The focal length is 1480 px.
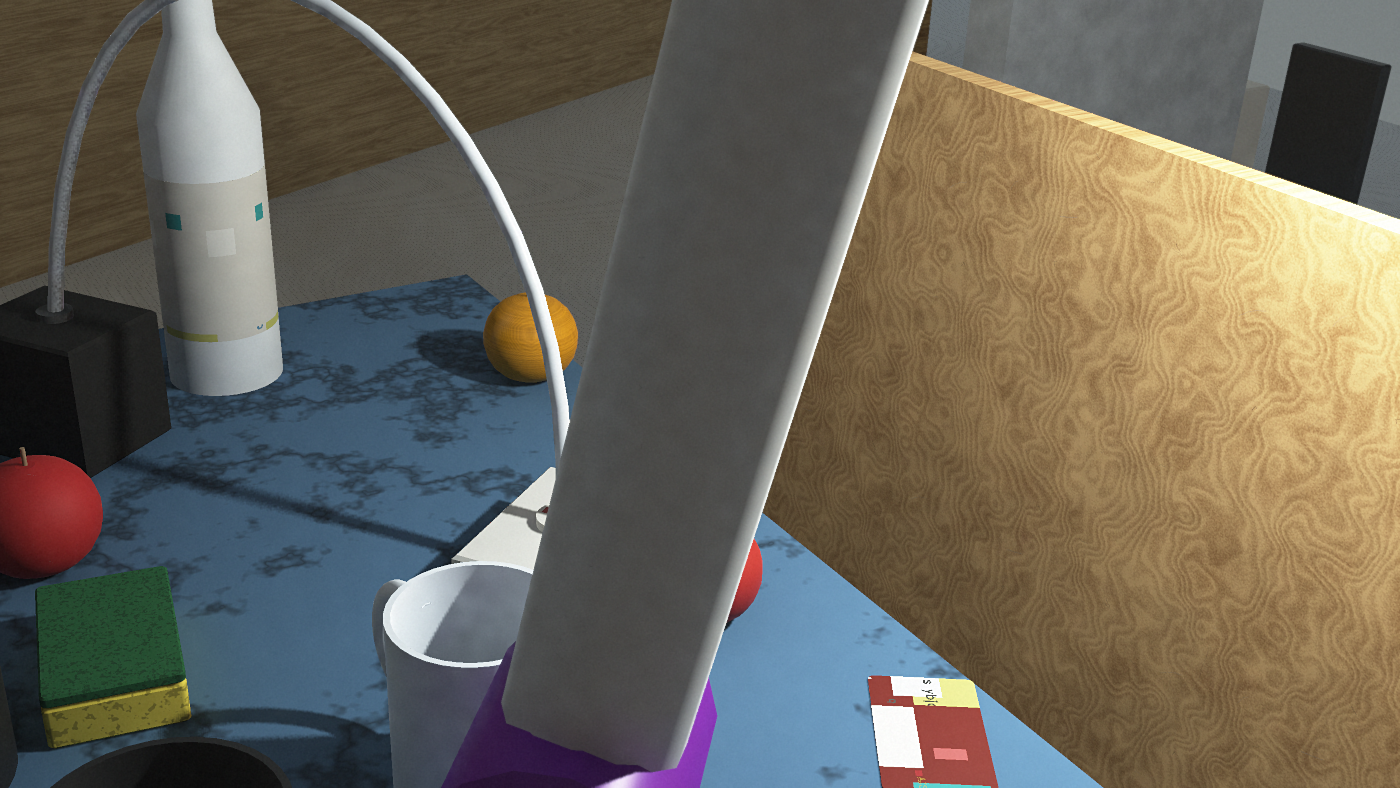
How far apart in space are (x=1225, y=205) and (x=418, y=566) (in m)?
0.495

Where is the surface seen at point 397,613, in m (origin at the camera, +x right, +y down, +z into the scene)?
(-0.130, 0.094, 0.636)

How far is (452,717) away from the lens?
60.4cm

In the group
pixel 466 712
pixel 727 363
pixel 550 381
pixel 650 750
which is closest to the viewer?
pixel 727 363

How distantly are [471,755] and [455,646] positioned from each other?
0.766 feet

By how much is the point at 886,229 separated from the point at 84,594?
0.610 metres

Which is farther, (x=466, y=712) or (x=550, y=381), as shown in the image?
(x=550, y=381)

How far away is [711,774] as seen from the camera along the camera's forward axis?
0.682 metres

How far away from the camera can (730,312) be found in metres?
0.367

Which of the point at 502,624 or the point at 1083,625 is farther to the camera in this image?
the point at 1083,625

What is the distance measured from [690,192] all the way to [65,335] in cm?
64.3

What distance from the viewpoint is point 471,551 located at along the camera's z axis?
783 millimetres

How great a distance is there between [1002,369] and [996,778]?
38.9cm

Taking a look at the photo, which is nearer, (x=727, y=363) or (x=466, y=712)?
(x=727, y=363)

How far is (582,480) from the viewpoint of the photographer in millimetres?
404

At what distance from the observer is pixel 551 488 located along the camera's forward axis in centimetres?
84.6

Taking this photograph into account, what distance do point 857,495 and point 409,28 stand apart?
327.1 centimetres

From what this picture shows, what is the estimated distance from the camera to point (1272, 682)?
0.871 m

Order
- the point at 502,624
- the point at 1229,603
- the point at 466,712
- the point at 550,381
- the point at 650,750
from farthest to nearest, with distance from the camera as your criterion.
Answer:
the point at 1229,603 → the point at 550,381 → the point at 502,624 → the point at 466,712 → the point at 650,750

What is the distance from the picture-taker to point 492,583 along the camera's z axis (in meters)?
0.664

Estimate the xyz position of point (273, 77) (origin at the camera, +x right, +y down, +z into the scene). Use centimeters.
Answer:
(-108.5, -80.5, 376.4)

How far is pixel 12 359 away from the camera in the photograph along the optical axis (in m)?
0.877

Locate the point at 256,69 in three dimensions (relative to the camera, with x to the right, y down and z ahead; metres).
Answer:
(-1.113, -0.814, 3.711)
